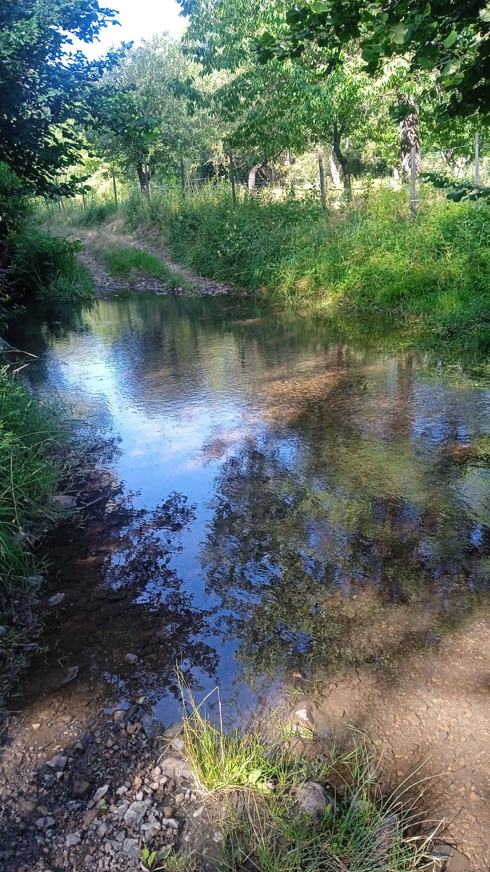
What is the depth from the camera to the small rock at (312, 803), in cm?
212.3
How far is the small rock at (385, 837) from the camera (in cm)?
200.8
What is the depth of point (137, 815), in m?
2.143
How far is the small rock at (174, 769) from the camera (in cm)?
233.0
